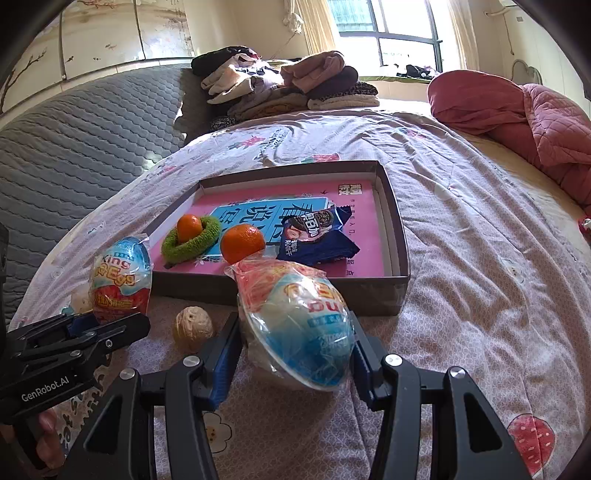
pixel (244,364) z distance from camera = 131 mm
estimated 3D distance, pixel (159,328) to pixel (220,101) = 1325 mm
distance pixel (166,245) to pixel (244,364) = 174 mm
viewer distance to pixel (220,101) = 1026 mm
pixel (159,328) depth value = 164 mm
